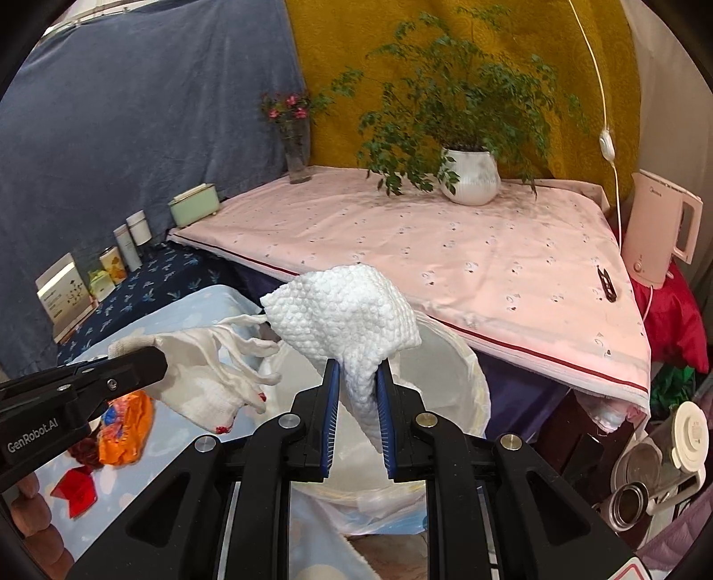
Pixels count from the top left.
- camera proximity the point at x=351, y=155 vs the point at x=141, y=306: the point at x=141, y=306
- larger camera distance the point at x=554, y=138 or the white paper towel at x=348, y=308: the point at x=554, y=138
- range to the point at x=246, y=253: 558 mm
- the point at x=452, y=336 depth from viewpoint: 312 mm
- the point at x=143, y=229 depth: 823 mm
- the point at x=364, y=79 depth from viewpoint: 752 mm
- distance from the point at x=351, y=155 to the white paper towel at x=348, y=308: 1151 mm
